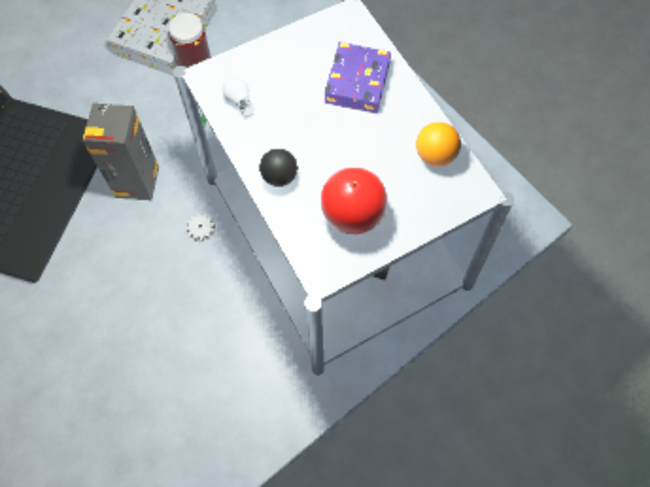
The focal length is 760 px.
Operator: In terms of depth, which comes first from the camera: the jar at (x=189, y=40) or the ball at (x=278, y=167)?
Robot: the ball
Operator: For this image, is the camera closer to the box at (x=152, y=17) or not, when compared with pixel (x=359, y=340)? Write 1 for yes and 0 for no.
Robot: 0
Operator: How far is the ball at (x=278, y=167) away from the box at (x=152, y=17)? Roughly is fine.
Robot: 0.6 m
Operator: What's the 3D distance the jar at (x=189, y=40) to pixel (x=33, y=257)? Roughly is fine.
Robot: 0.4 m
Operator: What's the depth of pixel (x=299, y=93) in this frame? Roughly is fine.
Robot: 1.0 m
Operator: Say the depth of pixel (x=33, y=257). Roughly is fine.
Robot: 1.2 m
